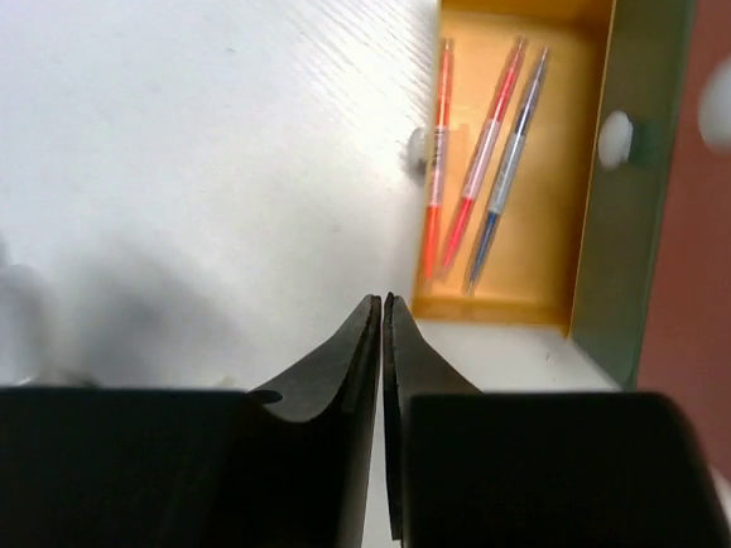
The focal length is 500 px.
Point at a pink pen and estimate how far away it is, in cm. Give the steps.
Pixel: (477, 166)
Edges: (442, 272), (522, 36)
Apparent size = √((522 - 442)² + (272 - 36)²) = 249 px
True size ≈ 15.2 cm
Distance = focal length · true size / apparent size = 500 · 15.2 / 249 = 30.5 cm
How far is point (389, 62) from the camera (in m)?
0.306
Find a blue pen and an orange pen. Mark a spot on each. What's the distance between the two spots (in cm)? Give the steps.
Blue pen: at (506, 172), depth ≈ 31.0 cm
Orange pen: at (447, 46), depth ≈ 29.9 cm
Gap in the image plane ≈ 8.4 cm
Depth gap = 31.0 - 29.9 = 1.1 cm
Total distance = √(gap in the image plane² + depth gap²) = √(8.4² + 1.1²) = 8.5 cm
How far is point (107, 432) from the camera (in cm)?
3.2
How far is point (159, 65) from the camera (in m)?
0.309
